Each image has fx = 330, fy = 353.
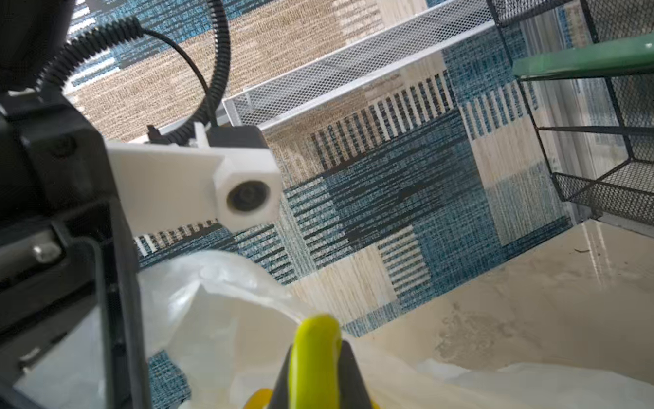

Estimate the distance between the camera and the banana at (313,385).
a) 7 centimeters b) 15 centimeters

a)

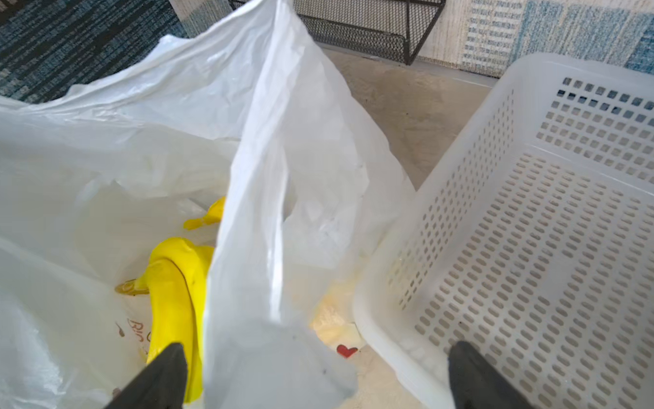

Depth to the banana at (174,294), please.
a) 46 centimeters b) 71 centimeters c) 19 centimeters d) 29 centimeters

d)

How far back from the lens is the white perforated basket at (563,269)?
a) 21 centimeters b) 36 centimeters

b)

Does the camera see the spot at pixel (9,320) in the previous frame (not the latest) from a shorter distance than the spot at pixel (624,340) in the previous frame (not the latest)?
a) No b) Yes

b)

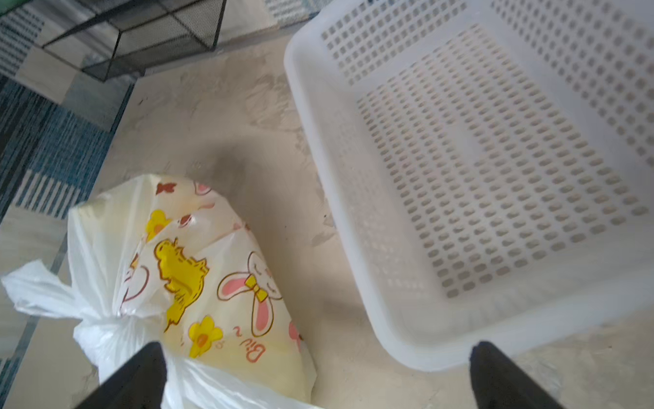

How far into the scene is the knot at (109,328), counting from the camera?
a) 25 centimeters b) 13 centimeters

a)

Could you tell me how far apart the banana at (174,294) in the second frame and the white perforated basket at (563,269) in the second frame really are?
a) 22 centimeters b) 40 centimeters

b)

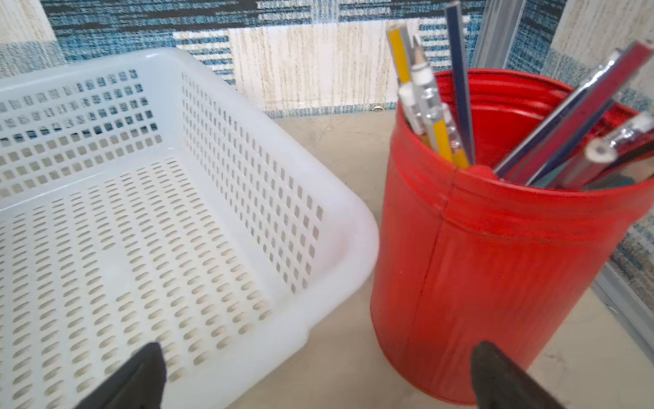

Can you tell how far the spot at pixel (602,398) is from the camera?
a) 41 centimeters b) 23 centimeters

b)

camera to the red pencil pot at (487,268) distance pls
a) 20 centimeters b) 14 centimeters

b)

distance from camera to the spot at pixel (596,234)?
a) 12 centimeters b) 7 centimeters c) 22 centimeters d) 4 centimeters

a)

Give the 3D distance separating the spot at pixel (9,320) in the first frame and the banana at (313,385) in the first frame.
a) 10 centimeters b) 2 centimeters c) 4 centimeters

a)

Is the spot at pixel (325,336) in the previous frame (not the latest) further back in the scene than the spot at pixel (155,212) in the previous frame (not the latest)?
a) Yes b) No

a)

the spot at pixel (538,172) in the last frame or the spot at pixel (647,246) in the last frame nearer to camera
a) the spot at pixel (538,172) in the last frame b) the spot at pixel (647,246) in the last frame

a)

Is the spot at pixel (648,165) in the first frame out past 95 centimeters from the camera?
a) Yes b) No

b)

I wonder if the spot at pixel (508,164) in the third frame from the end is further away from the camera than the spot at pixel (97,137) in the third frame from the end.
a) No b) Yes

b)

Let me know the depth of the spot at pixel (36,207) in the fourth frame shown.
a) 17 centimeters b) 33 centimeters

b)

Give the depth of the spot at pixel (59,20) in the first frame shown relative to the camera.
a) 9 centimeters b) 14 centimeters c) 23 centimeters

b)

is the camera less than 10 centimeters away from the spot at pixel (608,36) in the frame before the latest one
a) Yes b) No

b)

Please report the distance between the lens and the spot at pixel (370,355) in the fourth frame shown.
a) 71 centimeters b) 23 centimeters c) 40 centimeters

b)

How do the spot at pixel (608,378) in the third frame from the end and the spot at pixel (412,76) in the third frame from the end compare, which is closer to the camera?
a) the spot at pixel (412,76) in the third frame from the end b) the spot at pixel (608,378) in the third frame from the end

b)

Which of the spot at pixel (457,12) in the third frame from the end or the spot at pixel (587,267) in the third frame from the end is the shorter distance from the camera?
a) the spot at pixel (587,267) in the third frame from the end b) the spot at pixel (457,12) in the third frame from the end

a)

